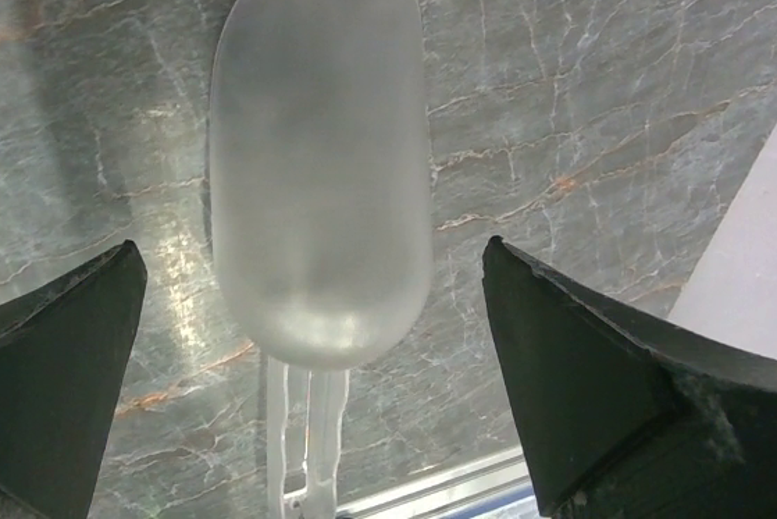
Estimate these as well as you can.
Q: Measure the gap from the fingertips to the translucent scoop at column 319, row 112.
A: 3.8 centimeters
